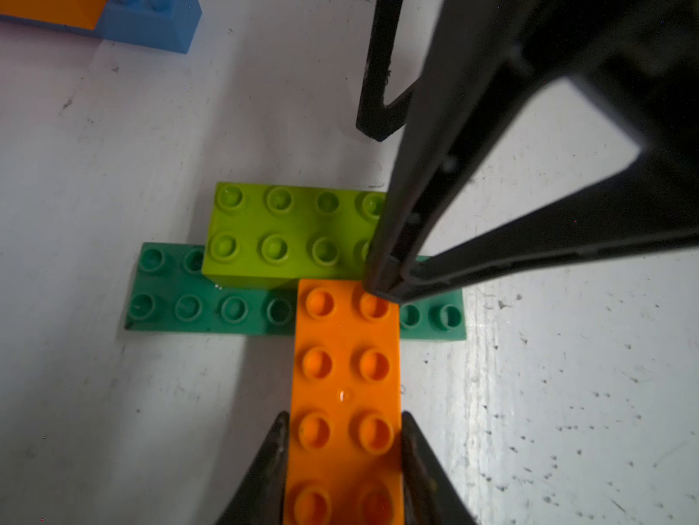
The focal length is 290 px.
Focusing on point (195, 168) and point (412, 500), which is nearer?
point (412, 500)

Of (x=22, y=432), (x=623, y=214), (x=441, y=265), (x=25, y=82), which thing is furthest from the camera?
(x=25, y=82)

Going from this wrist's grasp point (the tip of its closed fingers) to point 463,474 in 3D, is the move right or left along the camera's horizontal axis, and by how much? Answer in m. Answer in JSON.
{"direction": "right", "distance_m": 0.047}

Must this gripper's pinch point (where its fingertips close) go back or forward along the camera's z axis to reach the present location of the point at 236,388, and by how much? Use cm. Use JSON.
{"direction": "forward", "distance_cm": 2.4}

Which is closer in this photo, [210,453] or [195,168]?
[210,453]

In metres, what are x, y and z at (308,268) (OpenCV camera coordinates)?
(-0.013, 0.002, 0.095)

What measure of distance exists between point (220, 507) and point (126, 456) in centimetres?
4.0

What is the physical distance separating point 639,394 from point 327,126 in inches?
7.49

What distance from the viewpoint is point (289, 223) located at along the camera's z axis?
0.10 meters

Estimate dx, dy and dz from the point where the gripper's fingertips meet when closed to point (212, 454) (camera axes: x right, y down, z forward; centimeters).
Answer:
(-5.1, 2.1, 1.8)

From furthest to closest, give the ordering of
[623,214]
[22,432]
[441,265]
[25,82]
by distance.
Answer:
[25,82], [22,432], [441,265], [623,214]

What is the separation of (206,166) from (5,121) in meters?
0.10

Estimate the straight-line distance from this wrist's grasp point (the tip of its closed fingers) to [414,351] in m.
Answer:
0.05

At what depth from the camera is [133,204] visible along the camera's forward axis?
0.444 ft

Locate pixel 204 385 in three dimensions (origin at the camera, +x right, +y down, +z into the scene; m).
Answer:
(-0.059, 0.047, 0.120)

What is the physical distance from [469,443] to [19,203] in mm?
222

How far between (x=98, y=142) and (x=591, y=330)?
254mm

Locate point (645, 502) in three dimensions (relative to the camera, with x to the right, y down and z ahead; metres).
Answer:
(0.121, 0.092, 0.125)

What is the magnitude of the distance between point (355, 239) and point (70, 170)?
0.14 m

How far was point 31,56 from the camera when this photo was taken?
0.15 meters

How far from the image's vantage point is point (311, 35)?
0.566 ft

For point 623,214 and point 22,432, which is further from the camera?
point 22,432

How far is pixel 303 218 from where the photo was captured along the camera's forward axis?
0.325 feet

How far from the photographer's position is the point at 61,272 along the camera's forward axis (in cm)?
12.5

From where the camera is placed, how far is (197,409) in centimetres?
11.7

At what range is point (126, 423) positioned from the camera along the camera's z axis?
4.47 inches

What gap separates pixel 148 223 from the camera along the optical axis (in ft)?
0.44
